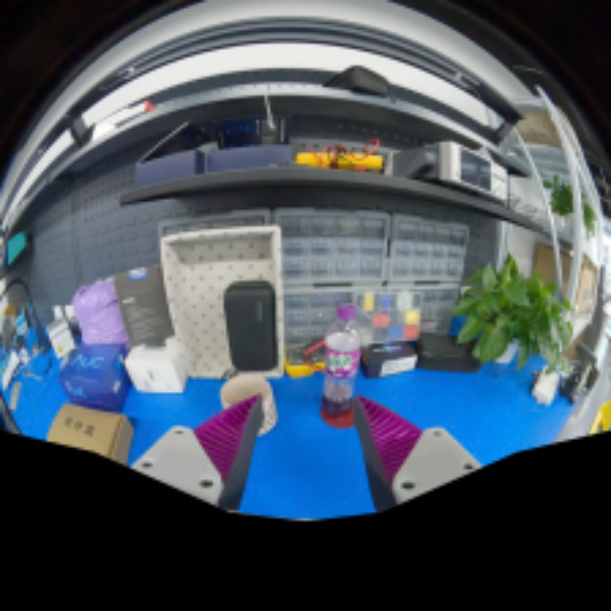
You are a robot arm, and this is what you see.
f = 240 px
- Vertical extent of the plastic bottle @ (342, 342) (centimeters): 23.4
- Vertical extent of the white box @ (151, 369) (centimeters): 9.4
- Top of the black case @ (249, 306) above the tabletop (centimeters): 22.8
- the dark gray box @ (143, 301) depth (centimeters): 47.7
